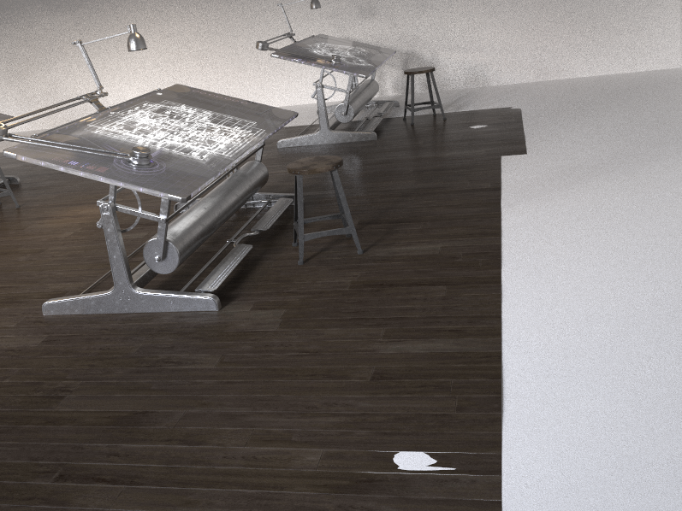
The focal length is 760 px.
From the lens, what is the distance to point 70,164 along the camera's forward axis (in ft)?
11.4

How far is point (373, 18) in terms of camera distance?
30.2ft

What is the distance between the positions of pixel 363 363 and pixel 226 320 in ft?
2.76

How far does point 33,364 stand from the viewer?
11.2ft

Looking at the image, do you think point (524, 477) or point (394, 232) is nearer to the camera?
point (524, 477)

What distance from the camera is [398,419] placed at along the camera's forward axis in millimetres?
2643

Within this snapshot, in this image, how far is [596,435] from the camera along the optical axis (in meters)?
2.43

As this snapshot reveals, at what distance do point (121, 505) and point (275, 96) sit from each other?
7.96 metres

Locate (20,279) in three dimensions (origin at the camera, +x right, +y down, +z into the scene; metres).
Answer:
(-1.93, 0.15, 4.52)

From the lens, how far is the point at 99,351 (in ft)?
11.3

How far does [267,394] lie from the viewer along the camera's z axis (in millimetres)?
2907

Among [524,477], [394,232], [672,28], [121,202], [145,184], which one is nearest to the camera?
[524,477]

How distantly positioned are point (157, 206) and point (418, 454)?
382 centimetres

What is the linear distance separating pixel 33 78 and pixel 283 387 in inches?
355

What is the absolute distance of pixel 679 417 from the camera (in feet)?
8.10

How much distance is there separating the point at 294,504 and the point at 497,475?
0.61 m

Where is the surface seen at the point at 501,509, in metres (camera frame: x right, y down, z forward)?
(0.45, 0.70, 2.17)

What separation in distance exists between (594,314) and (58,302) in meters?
2.60

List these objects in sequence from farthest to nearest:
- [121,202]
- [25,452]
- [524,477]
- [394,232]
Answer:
[121,202], [394,232], [25,452], [524,477]

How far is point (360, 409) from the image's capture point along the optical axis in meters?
2.73

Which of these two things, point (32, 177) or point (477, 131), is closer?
point (477, 131)

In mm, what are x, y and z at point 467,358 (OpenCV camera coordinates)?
(490, 397, 2983)

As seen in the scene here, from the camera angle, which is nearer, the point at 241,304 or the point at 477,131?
the point at 241,304
